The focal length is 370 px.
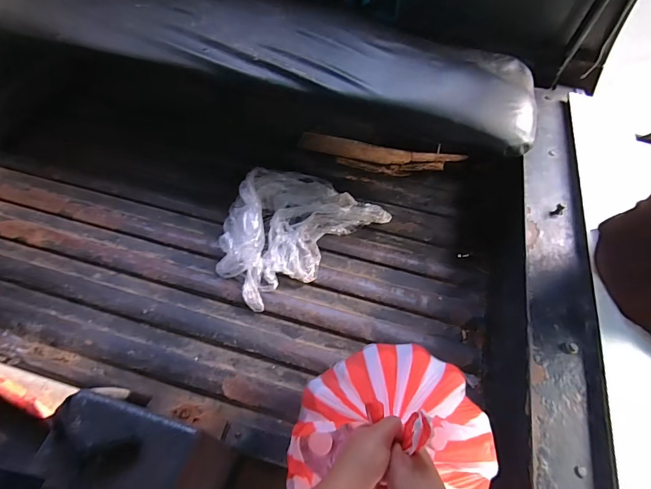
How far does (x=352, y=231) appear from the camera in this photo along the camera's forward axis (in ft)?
3.44

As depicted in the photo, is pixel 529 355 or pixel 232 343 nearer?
pixel 529 355

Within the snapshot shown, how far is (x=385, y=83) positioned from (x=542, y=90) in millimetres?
566

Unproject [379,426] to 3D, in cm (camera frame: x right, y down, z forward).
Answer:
(5.7, 19.2, 39.1)

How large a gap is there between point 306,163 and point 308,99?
0.647ft

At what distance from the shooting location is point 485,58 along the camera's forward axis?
3.183 feet

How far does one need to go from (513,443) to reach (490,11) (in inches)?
43.95

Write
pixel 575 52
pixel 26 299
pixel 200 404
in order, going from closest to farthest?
pixel 200 404 → pixel 26 299 → pixel 575 52

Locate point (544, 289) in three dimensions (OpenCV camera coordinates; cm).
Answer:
(44.4, 9.0, 74.8)

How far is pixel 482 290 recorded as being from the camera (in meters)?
0.96

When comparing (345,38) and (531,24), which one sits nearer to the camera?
(345,38)

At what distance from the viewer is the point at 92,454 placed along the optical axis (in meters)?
0.49

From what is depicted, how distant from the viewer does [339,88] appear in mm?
863

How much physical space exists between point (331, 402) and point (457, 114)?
0.68m

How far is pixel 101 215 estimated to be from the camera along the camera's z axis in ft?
3.40

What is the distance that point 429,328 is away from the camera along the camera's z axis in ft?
2.99

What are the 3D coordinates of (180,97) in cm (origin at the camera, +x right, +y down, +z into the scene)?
(-45.7, -46.6, 115.6)

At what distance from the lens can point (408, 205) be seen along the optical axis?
1.11 metres

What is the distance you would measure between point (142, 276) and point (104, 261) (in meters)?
0.11

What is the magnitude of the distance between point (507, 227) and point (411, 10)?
71.6cm

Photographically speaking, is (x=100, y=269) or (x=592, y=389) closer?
(x=592, y=389)

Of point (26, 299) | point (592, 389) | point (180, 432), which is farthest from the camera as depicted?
point (26, 299)

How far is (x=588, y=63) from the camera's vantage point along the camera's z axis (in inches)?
40.23
